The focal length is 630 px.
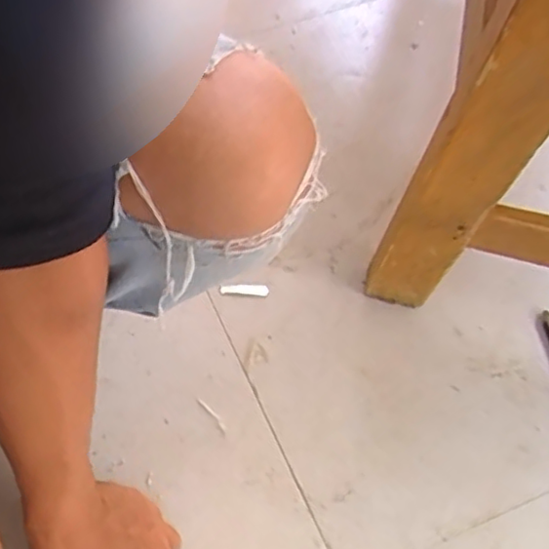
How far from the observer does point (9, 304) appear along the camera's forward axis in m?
0.27

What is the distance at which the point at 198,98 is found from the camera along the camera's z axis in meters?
0.29

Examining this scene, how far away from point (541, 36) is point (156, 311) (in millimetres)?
251

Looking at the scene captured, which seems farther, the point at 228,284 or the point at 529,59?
the point at 228,284

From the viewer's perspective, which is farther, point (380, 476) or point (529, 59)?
point (380, 476)

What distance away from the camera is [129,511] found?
422 millimetres

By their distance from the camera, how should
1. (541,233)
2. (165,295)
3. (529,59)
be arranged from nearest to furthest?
(165,295) → (529,59) → (541,233)

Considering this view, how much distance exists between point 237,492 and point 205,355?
12.8 cm

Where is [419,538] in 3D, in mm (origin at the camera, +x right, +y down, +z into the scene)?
(118, 221, 525)

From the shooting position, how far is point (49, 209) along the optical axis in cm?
24.1

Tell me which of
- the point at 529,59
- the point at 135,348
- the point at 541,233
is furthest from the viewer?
the point at 135,348

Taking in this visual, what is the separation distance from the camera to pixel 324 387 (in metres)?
0.59

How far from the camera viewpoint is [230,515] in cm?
51.4

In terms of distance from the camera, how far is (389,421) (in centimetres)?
57.6

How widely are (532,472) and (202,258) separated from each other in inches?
16.03

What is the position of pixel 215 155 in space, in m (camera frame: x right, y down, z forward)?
(-0.028, -0.052, 0.284)

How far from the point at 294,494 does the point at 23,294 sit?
0.34m

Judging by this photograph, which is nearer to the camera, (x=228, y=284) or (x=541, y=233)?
(x=541, y=233)

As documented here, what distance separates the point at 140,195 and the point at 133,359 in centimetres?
31.1

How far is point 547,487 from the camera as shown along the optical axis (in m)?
0.56

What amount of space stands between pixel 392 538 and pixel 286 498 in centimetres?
9.2

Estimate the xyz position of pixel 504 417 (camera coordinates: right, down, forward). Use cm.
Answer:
(20.3, 13.1, 58.7)

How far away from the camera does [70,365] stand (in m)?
0.31
